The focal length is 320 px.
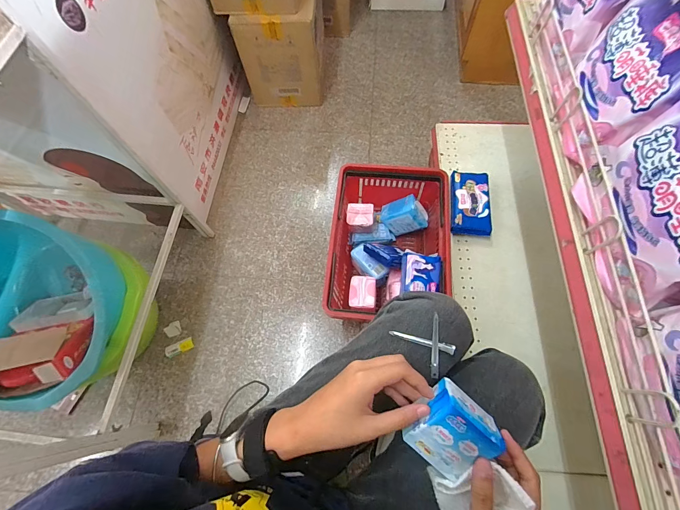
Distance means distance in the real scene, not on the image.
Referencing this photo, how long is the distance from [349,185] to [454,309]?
0.61 meters

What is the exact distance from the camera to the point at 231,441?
1.016ft

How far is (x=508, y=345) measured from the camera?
0.69 meters

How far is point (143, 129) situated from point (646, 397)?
97.5 cm

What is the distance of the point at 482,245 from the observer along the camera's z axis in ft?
2.59

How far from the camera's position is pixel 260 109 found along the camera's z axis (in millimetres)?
1213

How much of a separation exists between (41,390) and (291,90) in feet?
3.60

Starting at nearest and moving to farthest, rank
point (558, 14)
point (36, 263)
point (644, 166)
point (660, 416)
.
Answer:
point (660, 416)
point (644, 166)
point (558, 14)
point (36, 263)

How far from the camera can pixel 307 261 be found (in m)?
0.99

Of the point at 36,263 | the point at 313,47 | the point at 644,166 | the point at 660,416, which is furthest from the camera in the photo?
the point at 313,47

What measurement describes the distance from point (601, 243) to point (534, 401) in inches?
8.82

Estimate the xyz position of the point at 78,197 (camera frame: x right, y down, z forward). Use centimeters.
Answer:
(-73.8, -16.1, 89.1)

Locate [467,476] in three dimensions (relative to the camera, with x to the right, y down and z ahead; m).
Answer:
(0.123, 0.213, 0.304)

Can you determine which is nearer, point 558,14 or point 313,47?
point 558,14

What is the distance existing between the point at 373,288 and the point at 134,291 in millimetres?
589

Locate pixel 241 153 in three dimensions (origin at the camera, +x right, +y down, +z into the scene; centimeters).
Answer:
(-35.7, -37.0, 114.9)

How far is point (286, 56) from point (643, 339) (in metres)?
1.13

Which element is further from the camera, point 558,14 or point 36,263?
point 36,263

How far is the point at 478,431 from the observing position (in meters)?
0.30

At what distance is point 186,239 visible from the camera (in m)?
1.02

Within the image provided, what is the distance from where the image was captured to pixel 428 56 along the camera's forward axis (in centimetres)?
128.2

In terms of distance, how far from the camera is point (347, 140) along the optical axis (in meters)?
1.15

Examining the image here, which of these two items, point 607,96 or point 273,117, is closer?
point 607,96
